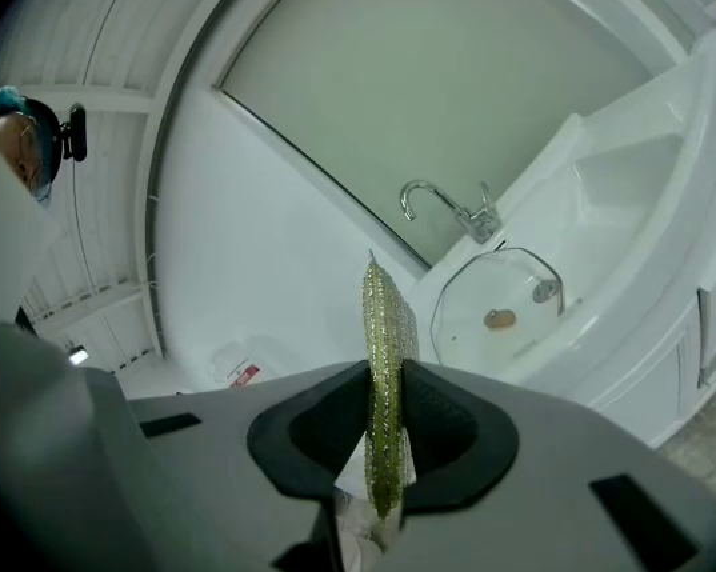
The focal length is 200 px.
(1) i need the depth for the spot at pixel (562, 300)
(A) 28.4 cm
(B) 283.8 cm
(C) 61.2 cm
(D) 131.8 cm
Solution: A
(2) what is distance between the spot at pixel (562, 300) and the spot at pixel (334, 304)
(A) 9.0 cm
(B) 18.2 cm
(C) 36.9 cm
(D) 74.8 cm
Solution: D
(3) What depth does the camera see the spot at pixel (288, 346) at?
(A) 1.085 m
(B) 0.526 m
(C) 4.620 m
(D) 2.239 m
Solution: A
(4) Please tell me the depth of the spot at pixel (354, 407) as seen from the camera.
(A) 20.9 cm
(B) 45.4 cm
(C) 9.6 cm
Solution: C
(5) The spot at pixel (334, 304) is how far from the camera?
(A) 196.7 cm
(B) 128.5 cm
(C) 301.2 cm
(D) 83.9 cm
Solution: D
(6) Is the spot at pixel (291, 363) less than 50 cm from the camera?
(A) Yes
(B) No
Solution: B
